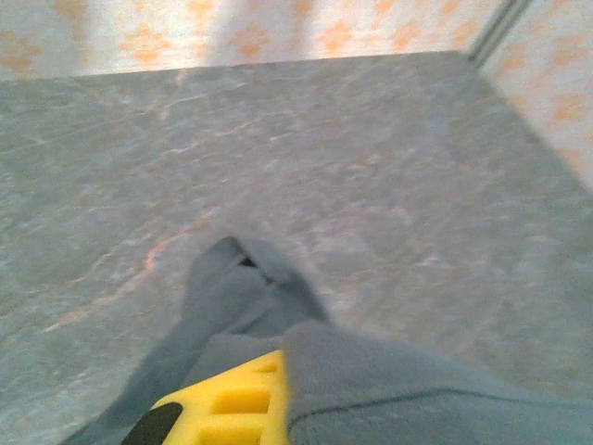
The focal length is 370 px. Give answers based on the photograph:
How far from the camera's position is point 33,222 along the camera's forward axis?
344 mm

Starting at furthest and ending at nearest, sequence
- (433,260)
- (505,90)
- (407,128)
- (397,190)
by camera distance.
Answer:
(505,90), (407,128), (397,190), (433,260)

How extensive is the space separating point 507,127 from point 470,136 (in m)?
0.094

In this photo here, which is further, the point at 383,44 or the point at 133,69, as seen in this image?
the point at 383,44

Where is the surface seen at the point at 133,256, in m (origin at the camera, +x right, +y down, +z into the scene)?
(-0.152, 0.032, 0.349)

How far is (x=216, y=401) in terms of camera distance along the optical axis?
0.222 ft

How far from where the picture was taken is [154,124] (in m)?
0.440

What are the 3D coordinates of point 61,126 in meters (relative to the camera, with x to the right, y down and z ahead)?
(-0.261, -0.110, 0.408)

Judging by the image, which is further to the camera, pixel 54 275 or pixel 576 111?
pixel 576 111

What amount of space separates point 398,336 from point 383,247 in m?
0.102

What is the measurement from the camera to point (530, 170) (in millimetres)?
562

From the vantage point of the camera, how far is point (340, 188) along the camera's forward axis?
0.453 m

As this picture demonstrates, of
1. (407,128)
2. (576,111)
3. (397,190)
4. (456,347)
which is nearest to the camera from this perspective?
(456,347)

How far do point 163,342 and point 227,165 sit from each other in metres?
0.212

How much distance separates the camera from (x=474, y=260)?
0.442 meters

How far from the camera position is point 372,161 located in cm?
49.1

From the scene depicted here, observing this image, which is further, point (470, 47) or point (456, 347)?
point (470, 47)

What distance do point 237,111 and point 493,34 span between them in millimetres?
541

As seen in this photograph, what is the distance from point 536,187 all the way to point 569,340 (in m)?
0.236

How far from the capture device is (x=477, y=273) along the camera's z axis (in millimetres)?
432

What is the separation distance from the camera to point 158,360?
0.305m

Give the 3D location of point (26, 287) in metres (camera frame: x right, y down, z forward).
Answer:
(-0.230, 0.056, 0.313)

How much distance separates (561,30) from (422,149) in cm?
34.9
